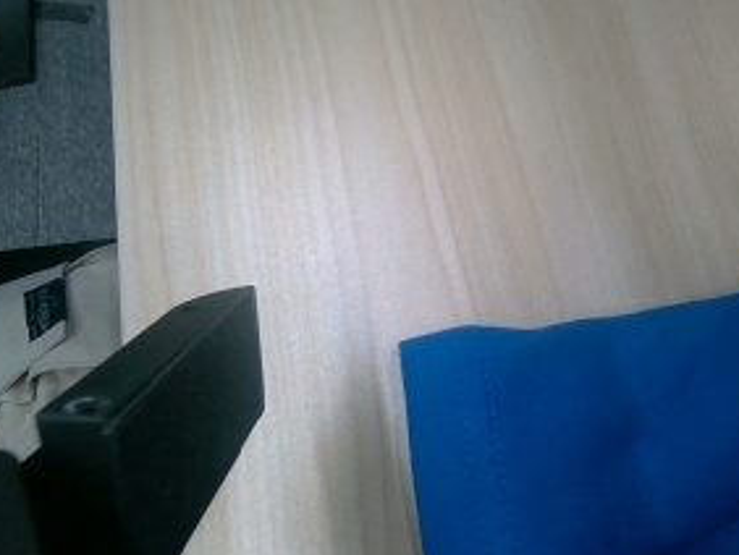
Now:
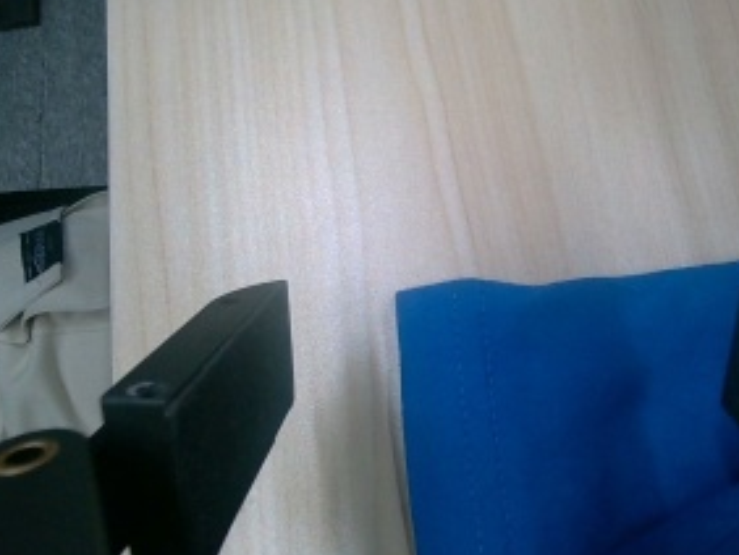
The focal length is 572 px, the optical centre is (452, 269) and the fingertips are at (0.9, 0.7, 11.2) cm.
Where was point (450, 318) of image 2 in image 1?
[452, 365]
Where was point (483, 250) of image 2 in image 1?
[480, 296]
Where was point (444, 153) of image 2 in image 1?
[438, 205]
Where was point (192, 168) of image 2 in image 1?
[197, 231]
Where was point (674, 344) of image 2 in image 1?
[671, 378]
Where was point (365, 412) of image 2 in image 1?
[375, 461]
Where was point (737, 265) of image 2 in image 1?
[725, 300]
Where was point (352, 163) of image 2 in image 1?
[351, 219]
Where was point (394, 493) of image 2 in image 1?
[407, 544]
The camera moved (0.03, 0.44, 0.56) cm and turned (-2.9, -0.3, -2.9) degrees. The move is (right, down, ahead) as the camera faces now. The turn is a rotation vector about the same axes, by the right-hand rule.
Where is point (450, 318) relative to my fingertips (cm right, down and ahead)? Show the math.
Match in image 1: (452, 365)
Lens distortion: small
Without the rotation = (452, 365) rotated by (2.9, 0.3, 2.9) degrees = (451, 335)
Shift in y = 335 - 318 = 17 px
Pixels from centre = 335 - 269 = 66 px
Depth = (focal length * move down - pixels from centre * move ahead) / shift = (572 * 0.44 - 66 * 0.56) / 17 = (251.68 - 36.96) / 17 = 214.72 / 17 = 12.6 cm
Right of the camera = (x - centre x) * depth / focal length = (450 - 452) * 12.6 / 572 = 0.0 cm
Down from the camera = (y - centre y) * depth / focal length = (318 - 269) * 12.6 / 572 = 1.1 cm
From the fingertips = (right, down, depth) - fingertips = (0.0, 1.1, 12.6) - (0.9, 0.7, 11.2) = (-0.9, 0.4, 1.4) cm
Between the fingers? maybe
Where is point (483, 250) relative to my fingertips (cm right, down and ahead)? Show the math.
Match in image 1: (480, 296)
Lens distortion: small
Without the rotation = (480, 296) rotated by (2.9, 0.3, 2.9) degrees = (482, 269)
Shift in y = 269 - 250 = 19 px
Pixels from centre = 269 - 269 = 0 px
Depth = (focal length * move down - pixels from centre * move ahead) / shift = (572 * 0.44 - 0 * 0.56) / 19 = (251.68 - 0) / 19 = 251.68 / 19 = 13.2 cm
Right of the camera = (x - centre x) * depth / focal length = (483 - 452) * 13.2 / 572 = 0.7 cm
Down from the camera = (y - centre y) * depth / focal length = (250 - 269) * 13.2 / 572 = -0.4 cm
From the fingertips = (right, down, depth) - fingertips = (0.7, -0.4, 13.2) - (0.9, 0.7, 11.2) = (-0.2, -1.1, 2.0) cm
Between the fingers? no
